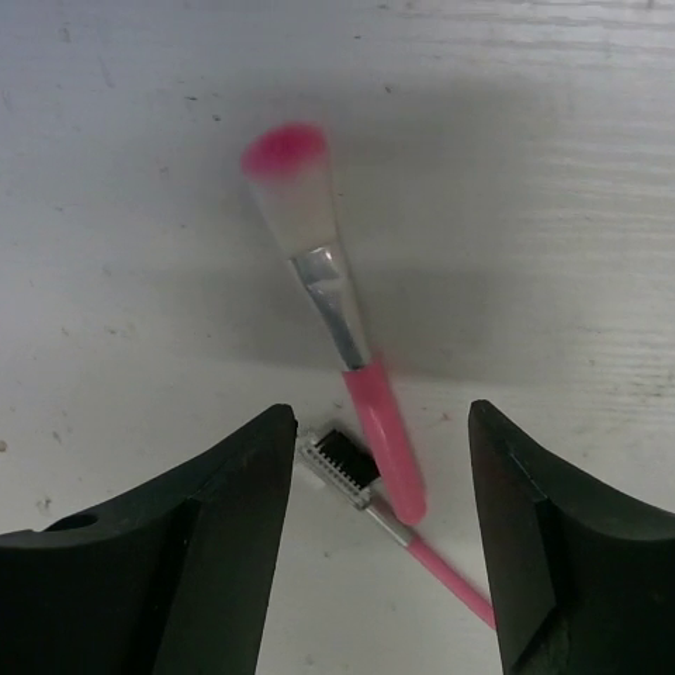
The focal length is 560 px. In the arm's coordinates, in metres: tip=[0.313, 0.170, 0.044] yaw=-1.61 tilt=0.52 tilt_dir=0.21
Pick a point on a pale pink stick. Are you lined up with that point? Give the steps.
Pale pink stick: at (367, 383)
Spot straight below the gripper: (388, 392)
Gap right in the picture ≈ -0.006 m
Gap up in the picture ≈ 0.003 m
Picture right, in the arm's axes = (cos(yaw), sin(yaw)) = (cos(-1.61), sin(-1.61)) = (-0.039, -0.999)
Picture up, in the arm's axes = (-sin(yaw), cos(yaw)) = (0.999, -0.039)
Move = gap right × picture right + gap up × picture up = -0.006 × (-0.039, -0.999) + 0.003 × (0.999, -0.039) = (0.003, 0.006) m
Target = tip + move = (0.313, 0.170) + (0.003, 0.006) = (0.316, 0.176) m
Distance to move = √(0.003² + 0.006²) = 0.007 m
Lined up (within 0.02 m)? 0.007 < 0.02, so yes
